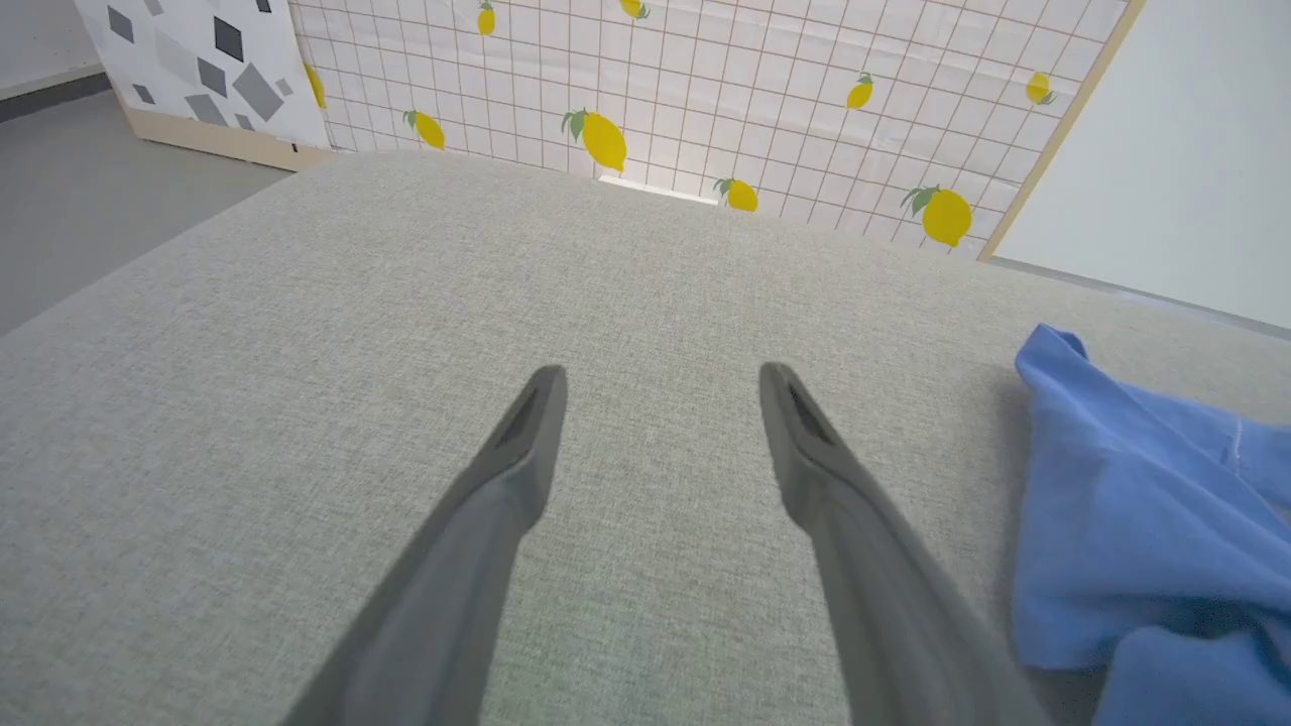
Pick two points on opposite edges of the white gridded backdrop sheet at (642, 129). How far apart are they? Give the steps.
Physical size ≈ 124.1 cm
Endpoints: (327, 129), (1055, 129)
Size in pixels = 1055 - 327 = 728 px
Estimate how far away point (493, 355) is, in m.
0.208
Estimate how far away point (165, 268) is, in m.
0.247
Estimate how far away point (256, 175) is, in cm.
101.8
